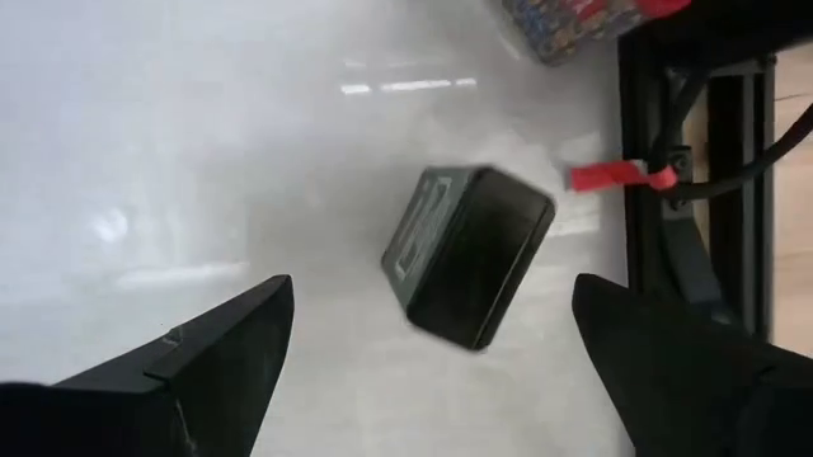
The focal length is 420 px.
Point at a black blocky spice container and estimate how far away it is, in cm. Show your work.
Pixel: (469, 254)
Edge pixels: (421, 328), (500, 170)
Apparent span = sqrt((500 - 421)^2 + (328 - 170)^2) = 177 px
Actual span ≈ 6.0 cm
Distance from the camera = focal length * actual span / apparent span = 420 * 6.0 / 177 = 14.2 cm
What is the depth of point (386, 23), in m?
0.206
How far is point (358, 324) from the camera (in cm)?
23.0
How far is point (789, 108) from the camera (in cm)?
23.7
